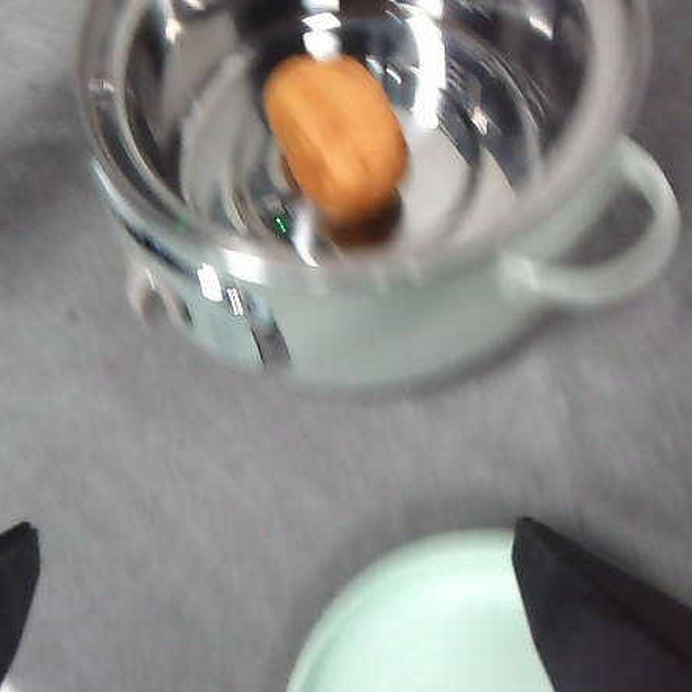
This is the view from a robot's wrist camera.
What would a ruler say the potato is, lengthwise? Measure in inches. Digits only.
3.4
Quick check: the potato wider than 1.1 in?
yes
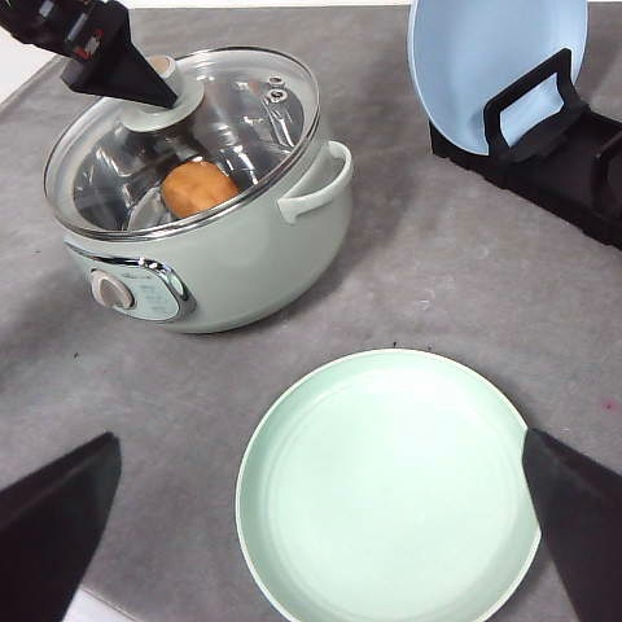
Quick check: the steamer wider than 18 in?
no
